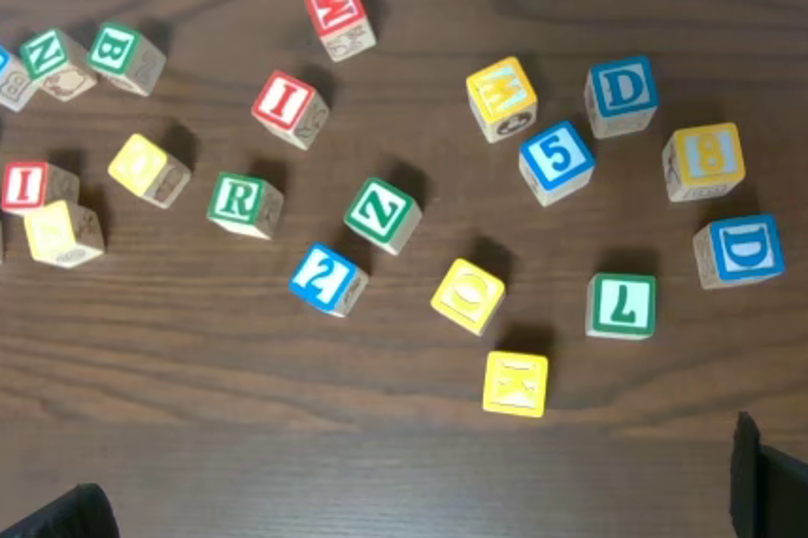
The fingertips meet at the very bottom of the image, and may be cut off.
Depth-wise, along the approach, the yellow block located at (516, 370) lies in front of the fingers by 19.4 cm.
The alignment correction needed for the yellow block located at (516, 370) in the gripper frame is 5.6 cm to the right and 9.4 cm down.
